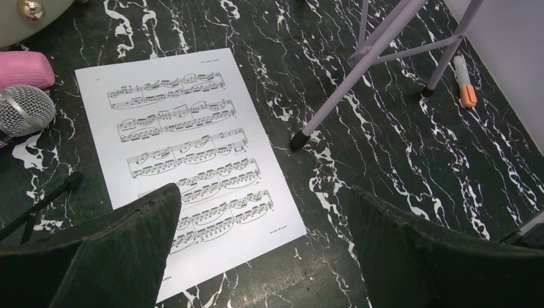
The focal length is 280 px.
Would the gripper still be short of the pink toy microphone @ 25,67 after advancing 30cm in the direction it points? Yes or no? no
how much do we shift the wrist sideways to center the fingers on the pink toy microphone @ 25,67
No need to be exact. 25cm to the left
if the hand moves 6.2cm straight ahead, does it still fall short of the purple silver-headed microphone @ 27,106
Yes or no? yes
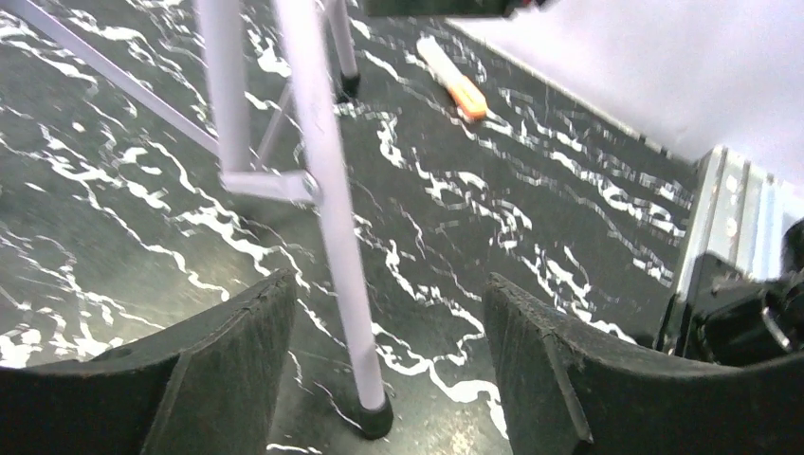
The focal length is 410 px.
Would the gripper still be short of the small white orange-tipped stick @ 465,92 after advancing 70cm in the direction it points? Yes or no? no
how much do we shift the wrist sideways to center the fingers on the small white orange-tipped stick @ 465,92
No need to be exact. 7cm to the right
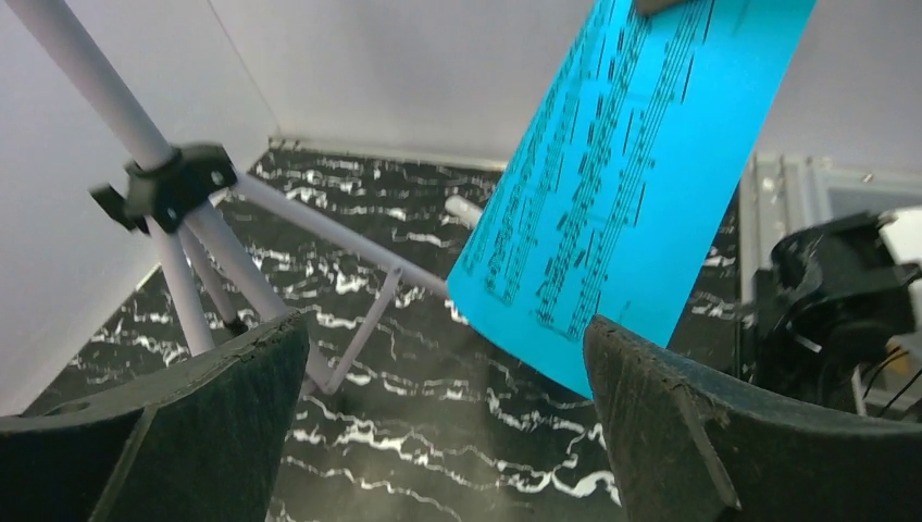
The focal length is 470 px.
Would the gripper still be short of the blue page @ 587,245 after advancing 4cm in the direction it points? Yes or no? yes
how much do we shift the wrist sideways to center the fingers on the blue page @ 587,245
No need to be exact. 6cm to the right
